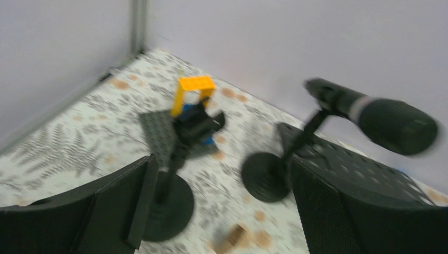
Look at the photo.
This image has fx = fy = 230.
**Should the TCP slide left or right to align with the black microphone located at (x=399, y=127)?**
Right

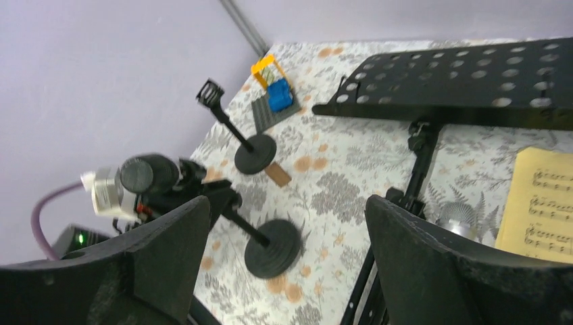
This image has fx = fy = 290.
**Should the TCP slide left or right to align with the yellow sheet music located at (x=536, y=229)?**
Right

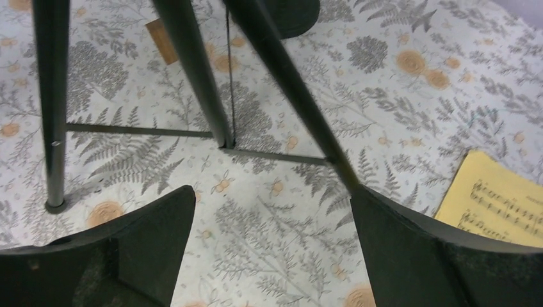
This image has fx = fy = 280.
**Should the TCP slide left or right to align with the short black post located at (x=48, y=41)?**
Left

